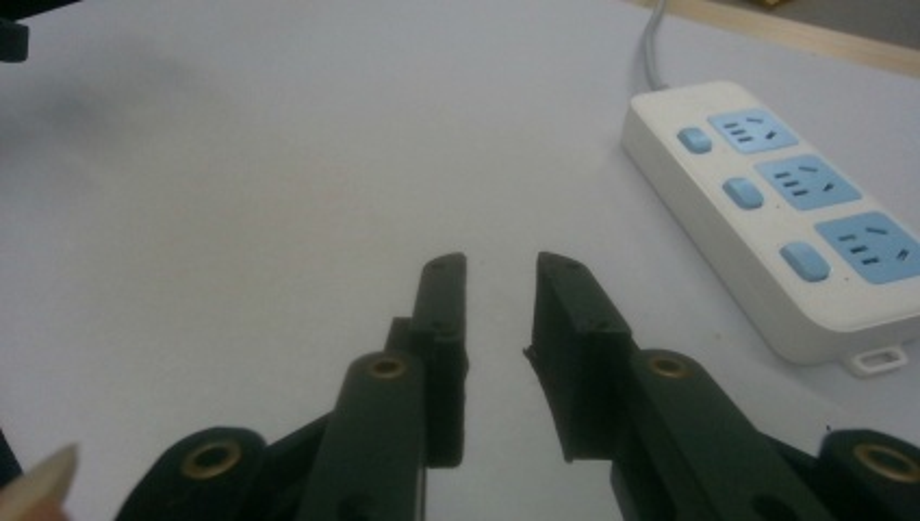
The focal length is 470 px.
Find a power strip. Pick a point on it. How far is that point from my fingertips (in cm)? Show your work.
Where the fingertips would meet: pixel (496, 287), depth ≈ 11.2 cm
Power strip: pixel (810, 252), depth ≈ 19.0 cm
Forward = object depth − fingertip depth = 19.0 − 11.2 = 7.8 cm
Right of the fingertips ≈ 13.4 cm
Down from the fingertips ≈ -0.9 cm
Distance = √(forward² + right² + down²) = √(7.8² + 13.4² + (-0.9)²) = 15.5 cm
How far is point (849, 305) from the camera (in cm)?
17.6
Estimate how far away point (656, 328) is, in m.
0.21
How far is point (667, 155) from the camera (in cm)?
24.1
